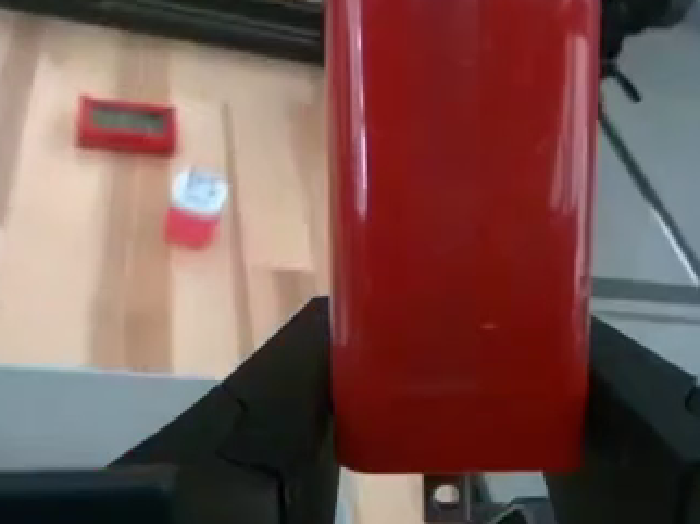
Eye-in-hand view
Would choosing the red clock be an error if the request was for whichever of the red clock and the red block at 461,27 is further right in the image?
Yes
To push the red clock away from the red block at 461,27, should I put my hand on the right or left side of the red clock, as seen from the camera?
Right
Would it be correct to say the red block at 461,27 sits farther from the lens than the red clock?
No
